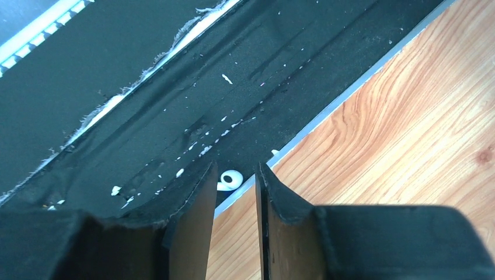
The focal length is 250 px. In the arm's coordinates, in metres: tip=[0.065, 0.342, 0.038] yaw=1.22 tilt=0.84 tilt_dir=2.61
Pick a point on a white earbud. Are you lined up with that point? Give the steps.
White earbud: at (231, 178)
Going straight down, the gripper lands at: (229, 162)
Error right in the picture ≈ 0.001 m
Error up in the picture ≈ -0.012 m
Picture right, in the arm's axes = (cos(yaw), sin(yaw)) = (cos(1.22), sin(1.22)) = (0.344, 0.939)
Picture up, in the arm's axes = (-sin(yaw), cos(yaw)) = (-0.939, 0.344)
Move = error right × picture right + error up × picture up = 0.001 × (0.344, 0.939) + (-0.012) × (-0.939, 0.344) = (0.012, -0.003) m
Target = tip + move = (0.065, 0.342) + (0.012, -0.003) = (0.077, 0.339) m
Distance to move = √(0.012² + (-0.003)²) = 0.012 m
Lined up (within 0.02 m)? 0.012 < 0.02, so yes
